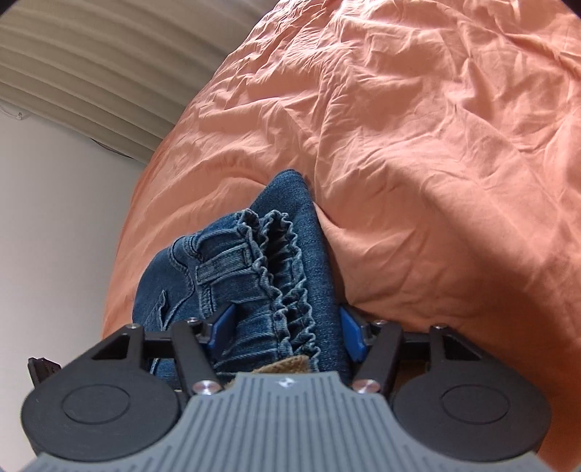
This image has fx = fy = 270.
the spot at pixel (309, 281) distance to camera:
5 in
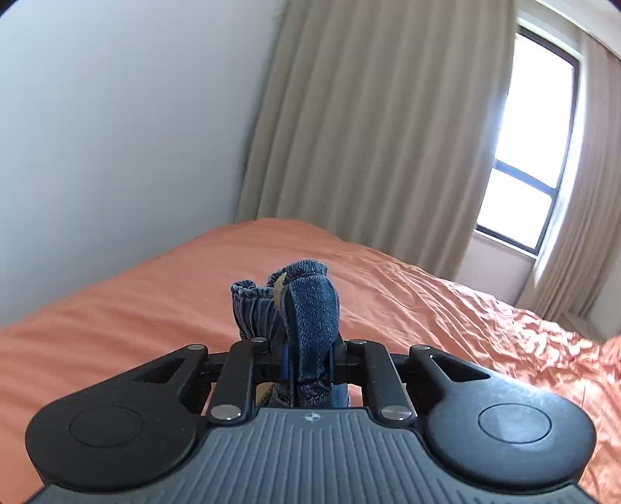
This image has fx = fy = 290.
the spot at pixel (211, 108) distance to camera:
49 in
